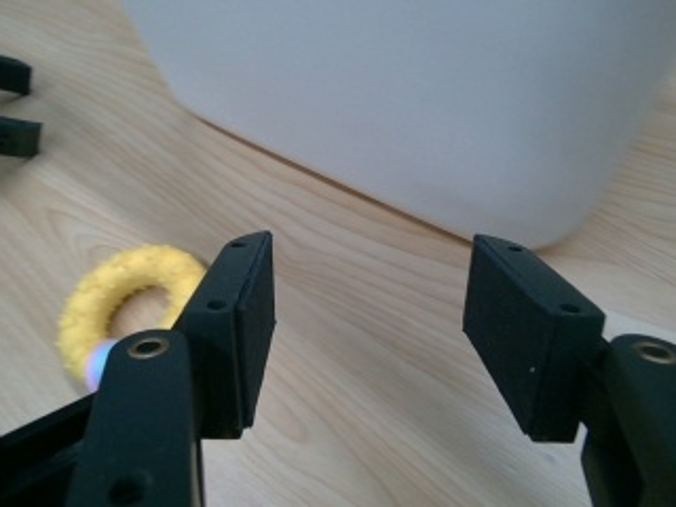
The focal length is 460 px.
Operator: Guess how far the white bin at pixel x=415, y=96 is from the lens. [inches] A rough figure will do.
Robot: Approx. 6in
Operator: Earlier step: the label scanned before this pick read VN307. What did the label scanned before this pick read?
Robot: The label read VN307.
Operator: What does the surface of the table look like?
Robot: It has a light wood grain with wavy lines.
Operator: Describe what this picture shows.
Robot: An open black gripper is above a light wooden table, with a bumpy yellow ring at the left and a large smooth white object at the top.
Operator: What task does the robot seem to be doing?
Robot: It seems to be a pick-and-place task, perhaps moving small objects into the white container.
